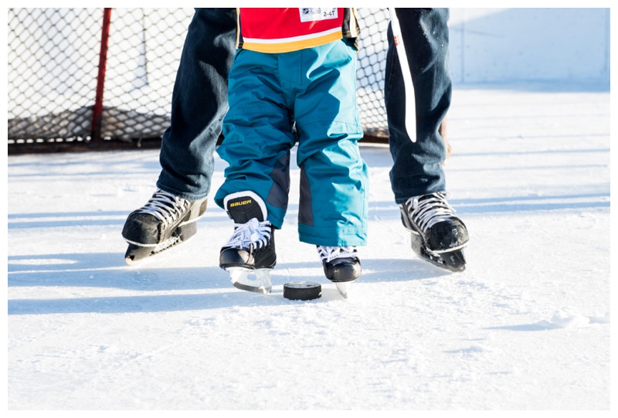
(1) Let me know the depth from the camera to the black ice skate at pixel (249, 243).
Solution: 238.1 cm
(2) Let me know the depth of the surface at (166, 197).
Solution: 271.2 cm
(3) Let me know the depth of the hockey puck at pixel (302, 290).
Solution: 234.6 cm
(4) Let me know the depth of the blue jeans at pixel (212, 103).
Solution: 272.2 cm
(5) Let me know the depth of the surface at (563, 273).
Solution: 247.9 cm
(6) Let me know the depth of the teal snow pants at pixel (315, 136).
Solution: 238.3 cm
